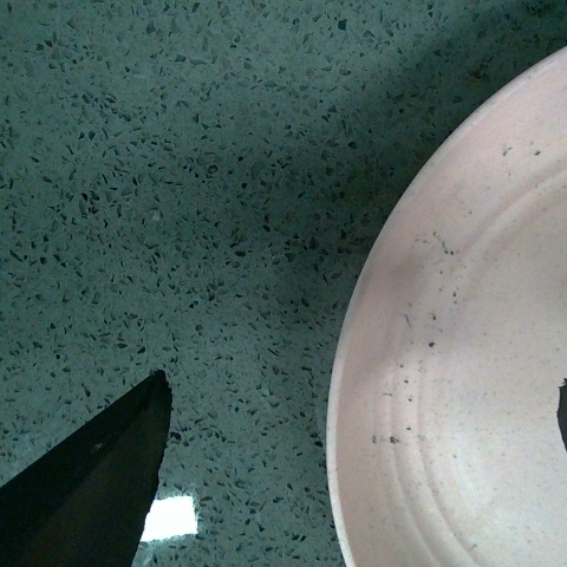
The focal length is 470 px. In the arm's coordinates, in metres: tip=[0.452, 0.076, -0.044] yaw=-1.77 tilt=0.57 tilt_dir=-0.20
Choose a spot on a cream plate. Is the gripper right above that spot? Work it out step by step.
Cream plate: at (535, 259)
Going straight down, the gripper lands at: (354, 377)
Offset right in the image ~ 0.057 m
Offset up in the image ~ 0.034 m
Image right, in the arm's axes = (cos(yaw), sin(yaw)) = (cos(-1.77), sin(-1.77)) = (-0.198, -0.980)
Image up, in the arm's axes = (-sin(yaw), cos(yaw)) = (0.980, -0.198)
Move = offset right * image right + offset up * image up = 0.057 * (-0.198, -0.980) + 0.034 * (0.980, -0.198) = (0.022, -0.063) m
New position = tip + move = (0.452, 0.076) + (0.022, -0.063) = (0.474, 0.013) m
Distance to move = sqrt(0.022**2 + (-0.063)**2) = 0.067 m
Lined up (within 0.02 m)? 0.067 >= 0.02, so no
